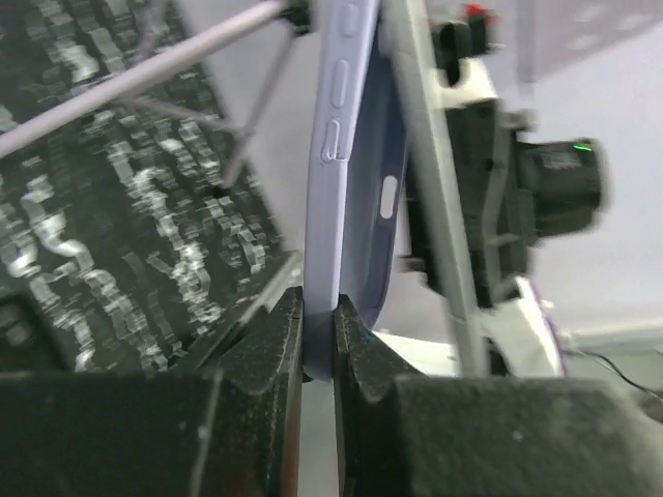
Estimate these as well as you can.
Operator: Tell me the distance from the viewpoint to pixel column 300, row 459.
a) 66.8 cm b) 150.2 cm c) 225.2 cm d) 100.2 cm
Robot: a
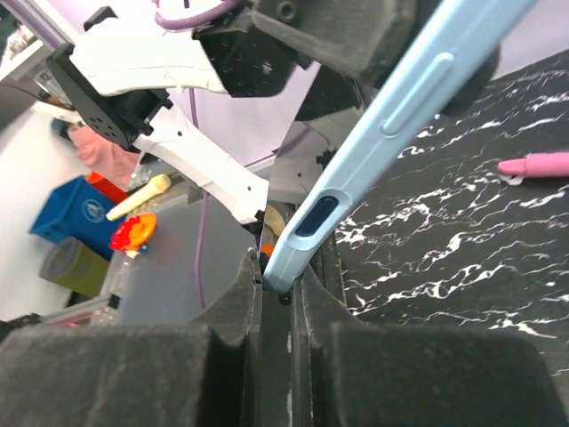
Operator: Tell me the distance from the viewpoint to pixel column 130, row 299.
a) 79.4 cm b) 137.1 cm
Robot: a
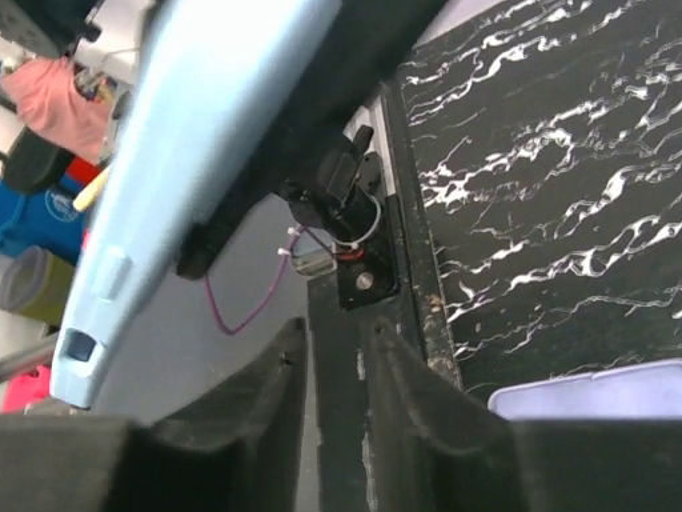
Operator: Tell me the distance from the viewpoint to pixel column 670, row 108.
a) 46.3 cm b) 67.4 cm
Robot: a
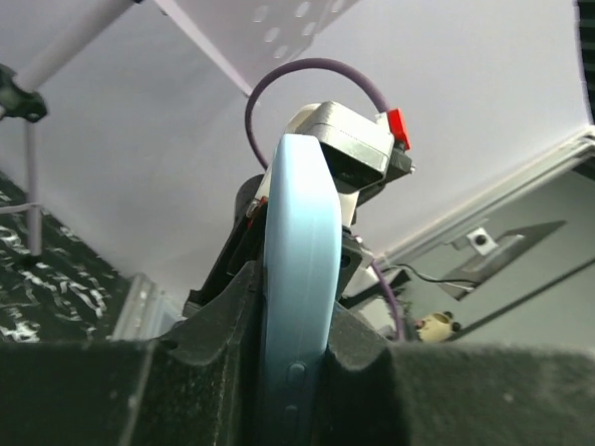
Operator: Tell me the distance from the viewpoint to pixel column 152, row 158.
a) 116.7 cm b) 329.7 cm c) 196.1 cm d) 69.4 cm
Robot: d
